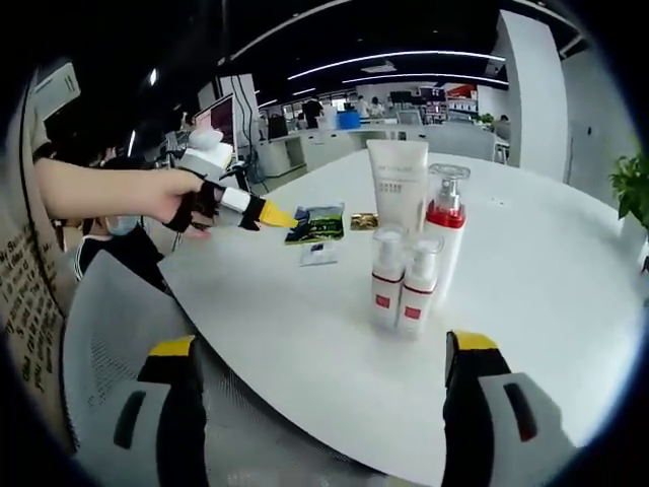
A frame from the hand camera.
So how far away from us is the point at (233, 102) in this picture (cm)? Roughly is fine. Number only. 51
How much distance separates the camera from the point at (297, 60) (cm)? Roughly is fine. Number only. 323
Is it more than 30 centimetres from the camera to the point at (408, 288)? no
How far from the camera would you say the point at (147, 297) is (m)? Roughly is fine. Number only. 0.25
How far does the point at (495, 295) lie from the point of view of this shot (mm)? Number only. 214
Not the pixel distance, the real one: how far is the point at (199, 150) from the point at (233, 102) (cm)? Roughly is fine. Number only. 43
